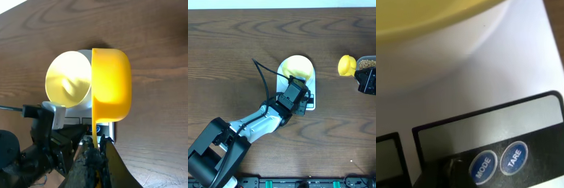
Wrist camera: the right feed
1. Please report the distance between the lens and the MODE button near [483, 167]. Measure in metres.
Close to 0.099 m.
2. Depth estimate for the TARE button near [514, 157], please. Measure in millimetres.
Around 102 mm.
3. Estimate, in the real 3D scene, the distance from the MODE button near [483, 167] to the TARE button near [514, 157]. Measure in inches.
Roughly 0.6 in.
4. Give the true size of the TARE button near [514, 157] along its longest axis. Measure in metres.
Roughly 0.016 m.
